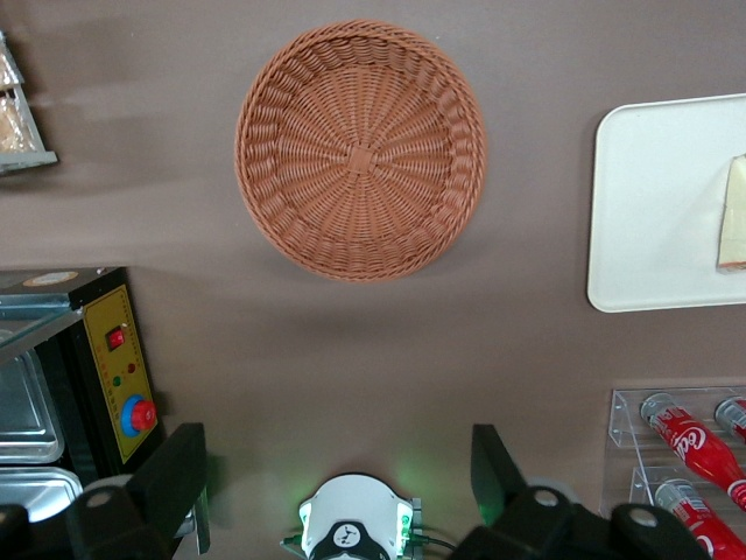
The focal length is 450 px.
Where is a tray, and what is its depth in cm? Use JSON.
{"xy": [653, 205], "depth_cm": 57.4}
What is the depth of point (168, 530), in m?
0.121
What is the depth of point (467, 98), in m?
0.491
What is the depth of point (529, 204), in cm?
58.2
